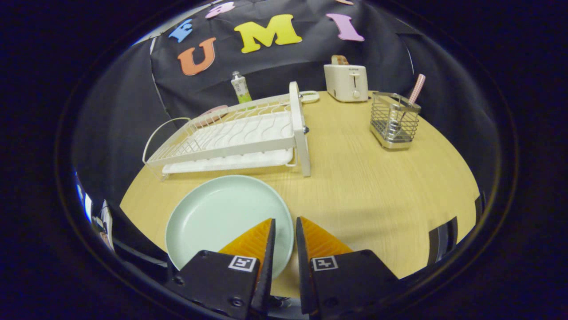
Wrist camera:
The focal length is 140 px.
Measured in 3D, the distance from the small bottle at pixel <240, 87> to the white toaster at pixel <346, 82> is 16.0 inches.
The range from the camera to the small bottle at pixel <240, 87> is 18.8 inches.
The depth of the white dish rack at pixel <239, 134> is 14.2 inches.
The estimated depth of the pale green plate at pixel <222, 218> from the camera is 7.2 inches.
The image puts pixel <341, 222> at a depth of 6.1 inches.
From the camera's viewpoint, the closer of the white toaster at pixel <346, 82> and pixel <200, 183> is pixel <200, 183>.
